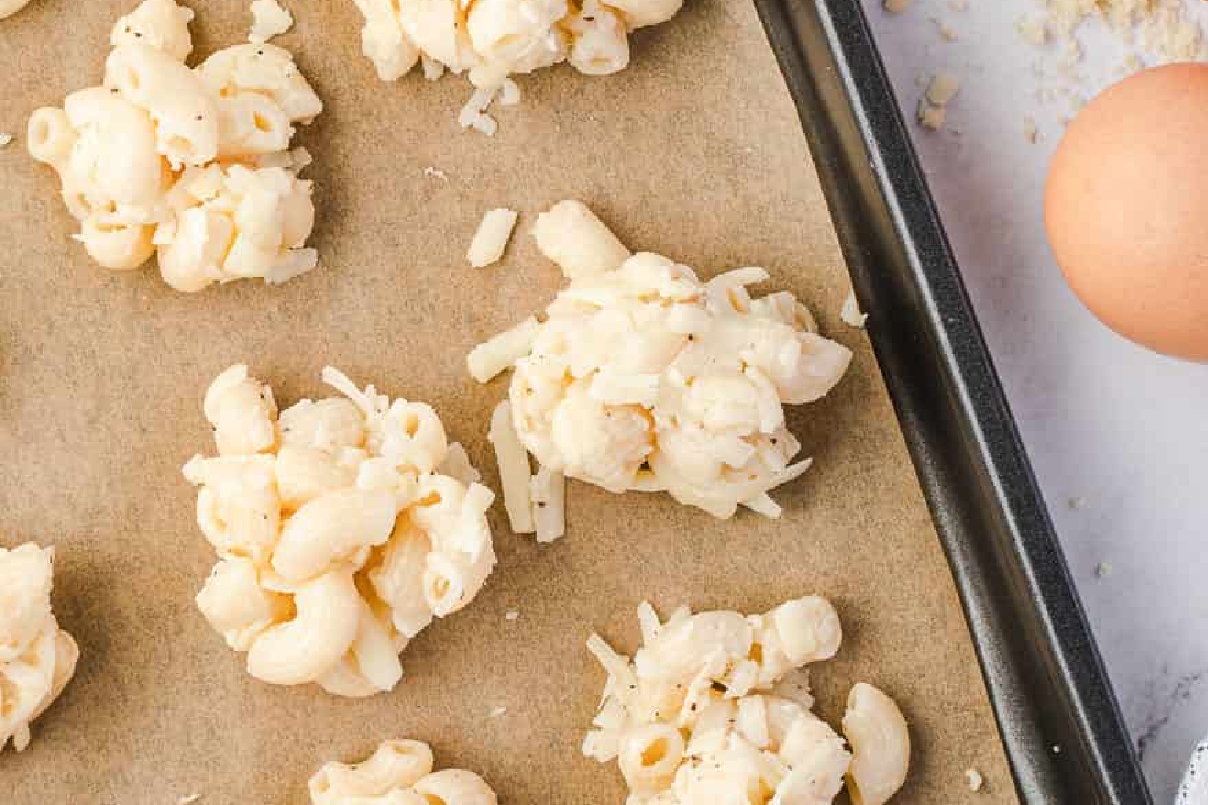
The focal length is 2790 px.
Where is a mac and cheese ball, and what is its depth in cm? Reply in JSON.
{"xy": [662, 376], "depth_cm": 42.1}
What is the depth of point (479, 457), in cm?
43.9
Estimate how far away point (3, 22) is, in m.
0.441
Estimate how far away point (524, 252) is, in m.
0.438
